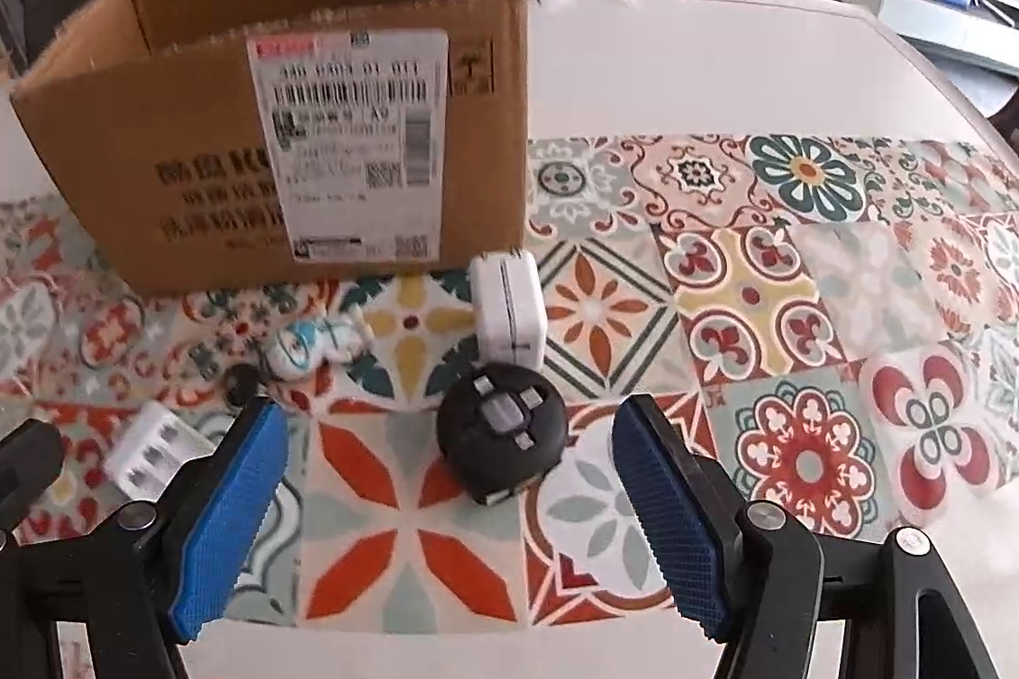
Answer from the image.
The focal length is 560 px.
1. A snug case is made for the white plug cube near column 507, row 311 and another for the open cardboard box near column 298, row 144. Which case should the gripper reach for to store the white plug cube near column 507, row 311, the smaller box or the bigger box?
the smaller box
2. To approach the white battery charger near column 156, row 448 from the side facing the round black adapter near column 501, row 432, do I come in from the left or right, in the camera view?
right
3. If the white battery charger near column 156, row 448 got shoved toward the round black adapter near column 501, row 432, would it move to the right from the camera's view?
yes
4. If you scatter-plot the objects' pixel coordinates on matplotlib's default y-up axes without inverting them, which of the white plug cube near column 507, row 311 or the round black adapter near column 501, row 432 is plotted higher?
the round black adapter
5. Would turning the camera left swing it toward or away from the open cardboard box near column 298, row 144?
toward
